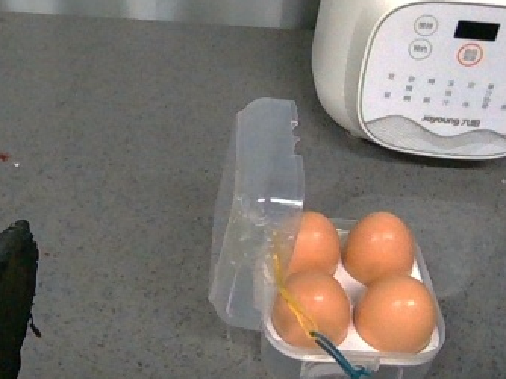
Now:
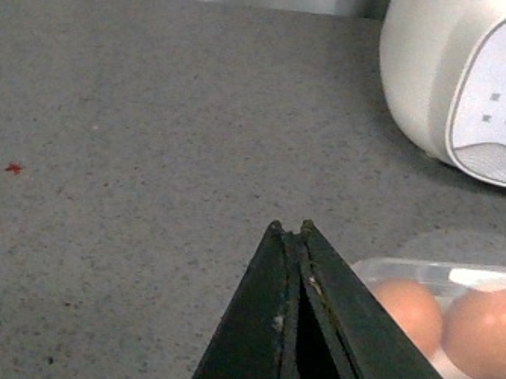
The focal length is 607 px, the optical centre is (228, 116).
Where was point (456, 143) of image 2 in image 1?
[366, 118]
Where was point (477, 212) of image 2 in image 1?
[391, 177]
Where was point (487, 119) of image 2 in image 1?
[387, 95]
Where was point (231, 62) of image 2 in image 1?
[188, 69]
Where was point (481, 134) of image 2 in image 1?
[384, 108]
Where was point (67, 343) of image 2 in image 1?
[47, 280]
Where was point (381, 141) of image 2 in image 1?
[313, 126]
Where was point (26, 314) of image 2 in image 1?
hidden
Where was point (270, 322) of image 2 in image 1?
on the gripper
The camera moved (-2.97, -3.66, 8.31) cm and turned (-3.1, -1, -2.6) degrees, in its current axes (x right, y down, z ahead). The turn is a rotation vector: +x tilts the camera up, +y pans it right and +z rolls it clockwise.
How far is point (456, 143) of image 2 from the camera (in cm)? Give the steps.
In image 1: (366, 118)
Lens distortion: small
Corrected for the turn = (366, 118) rotated by (3.1, 1, 2.6) degrees = (378, 92)
Parallax in x = 378 - 456 = -78 px
Pixels from centre = 378 - 228 = 150 px
Depth = (focal length × move right - pixels from centre × move ahead) / parallax = (607 × (-2.97) - 150 × 8.31) / (-78) = (-1802.79 - 1246.5) / (-78) = -3049.29 / (-78) = 39.1 cm
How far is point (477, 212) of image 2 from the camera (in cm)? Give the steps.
In image 1: (391, 177)
Lens distortion: small
Corrected for the turn = (391, 177) rotated by (3.1, 1, 2.6) degrees = (399, 152)
Parallax in x = 399 - 477 = -78 px
Pixels from centre = 399 - 228 = 171 px
Depth = (focal length × move right - pixels from centre × move ahead) / parallax = (607 × (-2.97) - 171 × 8.31) / (-78) = (-1802.79 - 1421.01) / (-78) = -3223.8 / (-78) = 41.3 cm
